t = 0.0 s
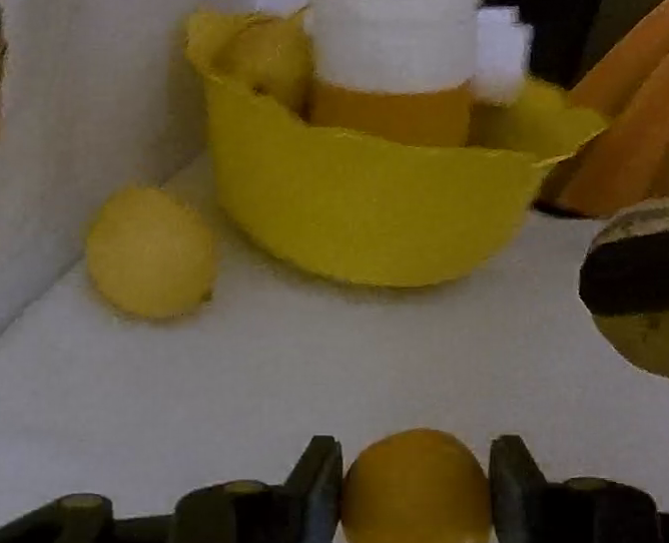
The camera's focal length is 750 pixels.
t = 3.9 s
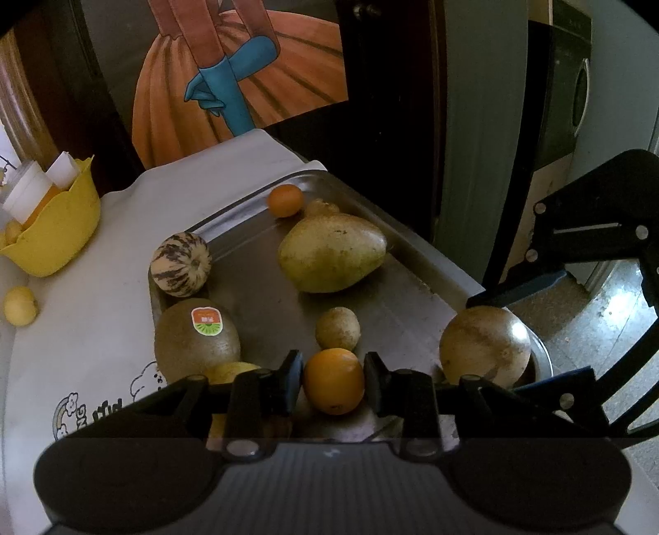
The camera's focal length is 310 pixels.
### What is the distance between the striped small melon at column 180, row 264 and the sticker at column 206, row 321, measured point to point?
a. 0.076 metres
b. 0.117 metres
a.

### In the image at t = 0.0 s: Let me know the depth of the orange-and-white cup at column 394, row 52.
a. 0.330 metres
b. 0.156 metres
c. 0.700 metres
a.

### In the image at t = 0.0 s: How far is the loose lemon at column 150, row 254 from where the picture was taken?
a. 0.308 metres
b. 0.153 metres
a.

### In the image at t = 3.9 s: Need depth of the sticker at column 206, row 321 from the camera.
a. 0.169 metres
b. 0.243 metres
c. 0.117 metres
a.

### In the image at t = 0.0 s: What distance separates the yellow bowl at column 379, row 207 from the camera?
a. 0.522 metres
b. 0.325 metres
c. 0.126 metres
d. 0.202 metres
b.

